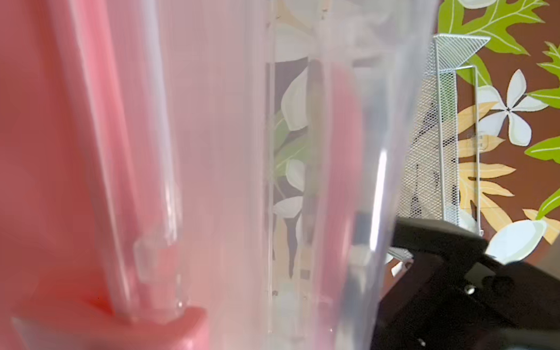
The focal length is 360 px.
the point at (556, 90) camera range ... 64.9 centimeters
the point at (450, 89) observed depth ... 64.4 centimeters
the point at (439, 266) vs the point at (498, 222) nearer ... the point at (439, 266)
distance camera to the point at (436, 120) ... 64.2 centimeters
the point at (439, 91) z-depth ... 64.3 centimeters
depth at the point at (548, 207) ... 63.7 centimeters
